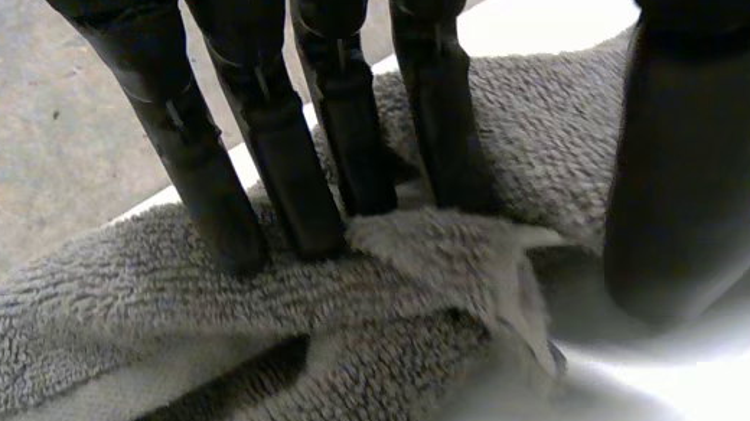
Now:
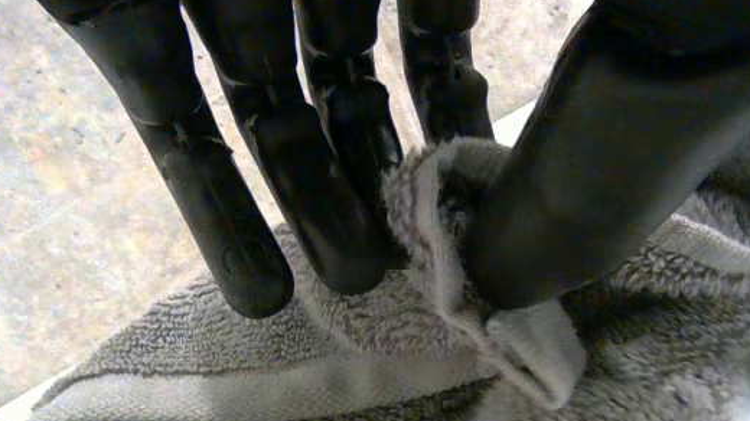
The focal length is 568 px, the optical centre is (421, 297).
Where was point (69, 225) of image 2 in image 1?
out of view
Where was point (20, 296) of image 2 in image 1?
out of view
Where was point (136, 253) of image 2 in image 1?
out of view
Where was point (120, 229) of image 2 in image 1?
out of view
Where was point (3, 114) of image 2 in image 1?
out of view
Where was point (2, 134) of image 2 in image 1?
out of view
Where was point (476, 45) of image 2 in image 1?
out of view
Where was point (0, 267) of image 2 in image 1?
out of view
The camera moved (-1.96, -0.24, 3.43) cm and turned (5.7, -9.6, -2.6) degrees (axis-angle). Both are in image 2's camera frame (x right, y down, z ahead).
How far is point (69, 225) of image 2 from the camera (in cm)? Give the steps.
Match in image 1: out of view, so can't triangulate
Depth by eye: about 48.9 cm
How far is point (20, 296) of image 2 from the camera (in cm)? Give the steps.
Match in image 1: out of view, so can't triangulate
Depth by eye: about 48.7 cm
